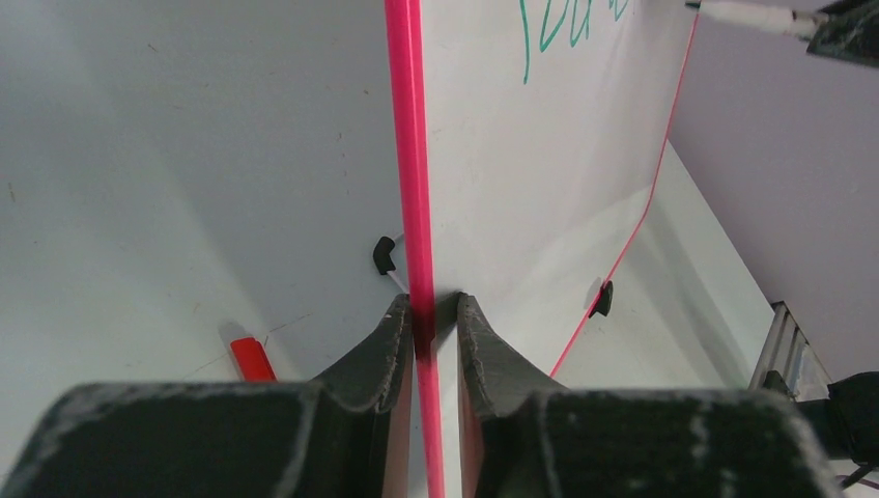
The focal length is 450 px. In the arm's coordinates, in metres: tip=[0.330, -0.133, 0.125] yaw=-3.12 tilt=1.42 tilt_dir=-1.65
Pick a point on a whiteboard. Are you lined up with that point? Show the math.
Whiteboard: at (554, 73)
Going straight down, the gripper lands at: (309, 381)
Error right in the image ≈ 0.016 m
Error up in the image ≈ 0.075 m
Image right, in the arm's axes = (cos(yaw), sin(yaw)) = (cos(-3.12), sin(-3.12)) = (-1.000, -0.022)
Image up, in the arm's axes = (-sin(yaw), cos(yaw)) = (0.022, -1.000)
Move = error right · image right + error up · image up = 0.016 · (-1.000, -0.022) + 0.075 · (0.022, -1.000) = (-0.014, -0.075) m
Goal = tip + move = (0.330, -0.133) + (-0.014, -0.075) = (0.316, -0.208) m
Length of the move = √((-0.014)² + (-0.075)²) = 0.076 m
Lined up (within 0.02 m)? 0.076 ≥ 0.02, so no
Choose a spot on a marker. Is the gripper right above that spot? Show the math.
Marker: at (770, 23)
Going straight down, the gripper lands at: (309, 381)
Error right in the image ≈ 0.118 m
Error up in the image ≈ 0.131 m
Image right, in the arm's axes = (cos(yaw), sin(yaw)) = (cos(-3.12), sin(-3.12)) = (-1.000, -0.022)
Image up, in the arm's axes = (-sin(yaw), cos(yaw)) = (0.022, -1.000)
Move = error right · image right + error up · image up = 0.118 · (-1.000, -0.022) + 0.131 · (0.022, -1.000) = (-0.115, -0.134) m
Goal = tip + move = (0.330, -0.133) + (-0.115, -0.134) = (0.215, -0.267) m
Length of the move = √((-0.115)² + (-0.134)²) = 0.177 m
Lined up (within 0.02 m)? 0.177 ≥ 0.02, so no
